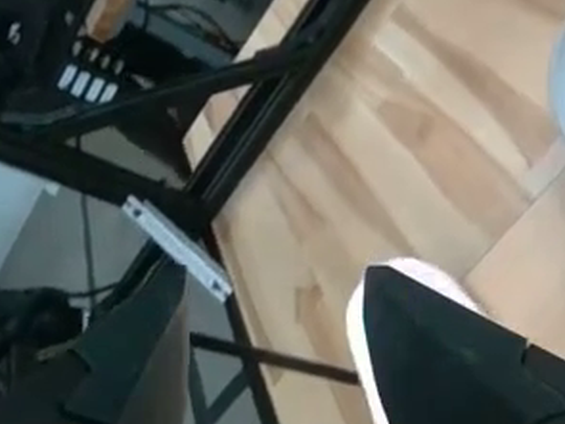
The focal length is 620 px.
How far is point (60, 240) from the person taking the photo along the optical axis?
400.5 cm

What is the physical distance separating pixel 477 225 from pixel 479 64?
0.436 ft

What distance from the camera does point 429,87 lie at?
525 millimetres

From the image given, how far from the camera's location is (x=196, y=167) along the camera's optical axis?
0.772m

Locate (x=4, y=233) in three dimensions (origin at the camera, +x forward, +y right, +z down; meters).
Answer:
(4.590, -2.121, 0.159)

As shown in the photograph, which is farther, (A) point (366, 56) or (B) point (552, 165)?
(A) point (366, 56)

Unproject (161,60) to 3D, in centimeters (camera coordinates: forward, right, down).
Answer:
(177.0, -35.3, -44.0)

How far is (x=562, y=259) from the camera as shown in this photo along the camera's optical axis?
33.5 centimetres

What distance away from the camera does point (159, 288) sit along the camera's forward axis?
91mm

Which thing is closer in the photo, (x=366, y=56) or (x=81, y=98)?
(x=366, y=56)

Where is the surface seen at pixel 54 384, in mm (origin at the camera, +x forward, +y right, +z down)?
(62, -23, 17)

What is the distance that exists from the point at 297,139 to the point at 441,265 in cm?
24.9

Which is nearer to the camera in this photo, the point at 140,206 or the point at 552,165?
the point at 552,165

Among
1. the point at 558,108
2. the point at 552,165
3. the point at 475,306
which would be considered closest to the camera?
the point at 558,108

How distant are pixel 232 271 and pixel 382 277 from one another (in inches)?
22.65

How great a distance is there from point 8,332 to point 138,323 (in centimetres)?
74.5

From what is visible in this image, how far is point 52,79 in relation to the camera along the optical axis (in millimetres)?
1797

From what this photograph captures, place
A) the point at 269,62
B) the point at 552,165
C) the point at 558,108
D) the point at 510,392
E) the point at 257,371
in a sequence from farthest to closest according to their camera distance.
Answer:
the point at 269,62 > the point at 257,371 > the point at 552,165 > the point at 558,108 > the point at 510,392

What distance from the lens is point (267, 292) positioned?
2.002 feet

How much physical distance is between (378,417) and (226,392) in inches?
10.70

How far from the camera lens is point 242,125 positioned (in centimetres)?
72.1

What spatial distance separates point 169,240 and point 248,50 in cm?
28.2

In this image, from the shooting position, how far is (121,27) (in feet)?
5.427
